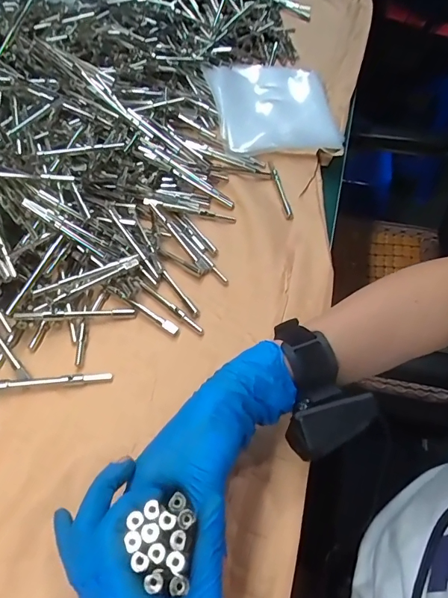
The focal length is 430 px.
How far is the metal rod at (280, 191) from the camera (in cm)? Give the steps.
Opposite edges: (270, 162), (291, 220)
True span ≈ 8.0 cm
Span in pixels = √((291 − 270)² + (220 − 162)²) = 62 px
Depth = focal length × true span ÷ span in pixels = 430 × 8.0 ÷ 62 = 55.5 cm
